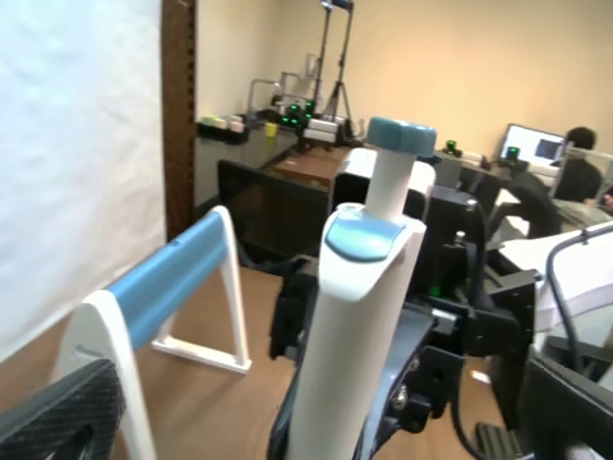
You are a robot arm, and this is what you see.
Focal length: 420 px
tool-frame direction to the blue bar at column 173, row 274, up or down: Down
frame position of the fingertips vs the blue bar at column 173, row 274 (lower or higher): Lower
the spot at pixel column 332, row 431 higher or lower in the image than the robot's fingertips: Lower
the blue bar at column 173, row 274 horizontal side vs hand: Left
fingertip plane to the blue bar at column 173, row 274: 32.6 centimeters
